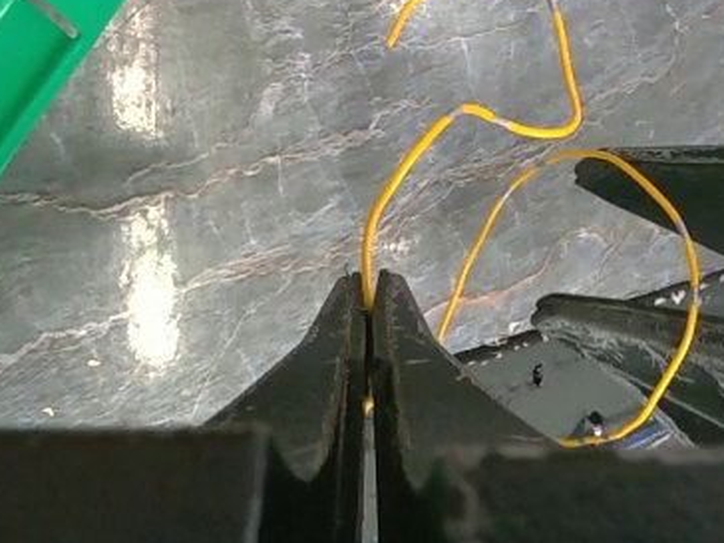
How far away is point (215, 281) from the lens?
0.192 meters

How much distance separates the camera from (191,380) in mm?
198

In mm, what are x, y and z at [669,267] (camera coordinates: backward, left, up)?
(-299, -119, 2)

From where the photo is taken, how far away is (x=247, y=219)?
0.191 metres

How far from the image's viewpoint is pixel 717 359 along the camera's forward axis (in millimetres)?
155

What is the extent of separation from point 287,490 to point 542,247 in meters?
0.221

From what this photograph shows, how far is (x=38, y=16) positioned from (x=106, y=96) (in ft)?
0.161

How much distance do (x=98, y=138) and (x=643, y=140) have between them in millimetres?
185

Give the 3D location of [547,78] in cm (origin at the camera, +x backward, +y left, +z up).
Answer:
(-23.1, -5.6, 5.9)

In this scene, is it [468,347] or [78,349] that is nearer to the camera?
[78,349]

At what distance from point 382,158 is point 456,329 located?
6.5 cm

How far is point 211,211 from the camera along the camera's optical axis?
18.6cm

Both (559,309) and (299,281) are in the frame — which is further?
(299,281)

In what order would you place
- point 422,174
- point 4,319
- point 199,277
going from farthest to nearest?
point 422,174 → point 199,277 → point 4,319

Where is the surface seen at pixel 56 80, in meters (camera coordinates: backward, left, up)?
(-0.125, 0.050, 0.031)

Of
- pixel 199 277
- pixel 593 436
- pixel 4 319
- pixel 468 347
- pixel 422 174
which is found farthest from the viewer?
pixel 593 436

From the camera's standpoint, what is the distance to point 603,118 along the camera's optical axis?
25.1 cm

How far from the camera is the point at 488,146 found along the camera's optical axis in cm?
22.7

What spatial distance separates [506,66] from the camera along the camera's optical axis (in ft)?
0.723

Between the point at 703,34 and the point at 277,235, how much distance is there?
0.570 feet

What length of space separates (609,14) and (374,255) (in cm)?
10.8

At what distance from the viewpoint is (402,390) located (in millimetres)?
93

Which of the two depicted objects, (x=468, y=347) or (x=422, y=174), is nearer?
(x=422, y=174)
